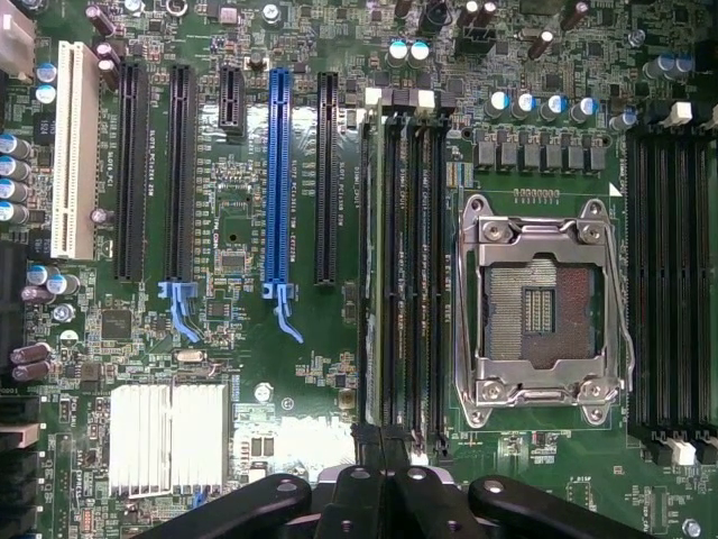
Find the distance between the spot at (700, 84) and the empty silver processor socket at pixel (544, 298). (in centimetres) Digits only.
13.3
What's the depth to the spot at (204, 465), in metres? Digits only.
0.180
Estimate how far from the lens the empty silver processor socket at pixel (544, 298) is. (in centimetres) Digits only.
20.0
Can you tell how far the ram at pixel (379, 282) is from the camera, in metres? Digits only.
0.187
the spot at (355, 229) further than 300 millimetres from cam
no
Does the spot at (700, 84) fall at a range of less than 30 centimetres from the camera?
yes
